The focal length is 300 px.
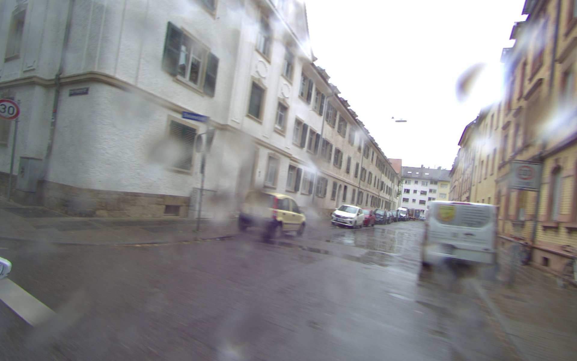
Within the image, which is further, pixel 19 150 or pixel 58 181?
pixel 19 150

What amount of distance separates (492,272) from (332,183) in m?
19.4

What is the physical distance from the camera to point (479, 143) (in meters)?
29.7

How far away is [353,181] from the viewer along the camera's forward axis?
34325mm

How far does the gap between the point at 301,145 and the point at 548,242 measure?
533 inches

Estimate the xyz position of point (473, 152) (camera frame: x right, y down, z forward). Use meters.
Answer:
(22.05, -4.17, 35.57)

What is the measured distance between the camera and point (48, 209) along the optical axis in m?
8.08

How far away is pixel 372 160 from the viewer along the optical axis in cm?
4196

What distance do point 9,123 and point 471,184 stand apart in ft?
115

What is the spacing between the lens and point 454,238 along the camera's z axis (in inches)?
317

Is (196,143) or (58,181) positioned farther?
(196,143)

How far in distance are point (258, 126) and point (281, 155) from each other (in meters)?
2.98

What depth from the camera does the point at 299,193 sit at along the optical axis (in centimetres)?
2078

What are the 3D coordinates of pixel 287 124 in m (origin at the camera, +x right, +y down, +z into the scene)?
(-0.14, -3.59, 17.21)

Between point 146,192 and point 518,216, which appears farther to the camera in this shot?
point 518,216

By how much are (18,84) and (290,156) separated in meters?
12.4

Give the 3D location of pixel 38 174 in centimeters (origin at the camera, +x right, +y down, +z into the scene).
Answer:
(-756, -41, 892)

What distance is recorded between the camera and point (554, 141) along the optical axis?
35.6 ft

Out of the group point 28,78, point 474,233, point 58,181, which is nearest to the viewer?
point 474,233

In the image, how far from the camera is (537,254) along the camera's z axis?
11081 mm

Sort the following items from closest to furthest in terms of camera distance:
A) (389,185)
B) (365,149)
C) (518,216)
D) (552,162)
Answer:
(552,162) < (518,216) < (365,149) < (389,185)

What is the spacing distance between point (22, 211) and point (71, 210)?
980mm

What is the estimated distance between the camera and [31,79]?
9.25m
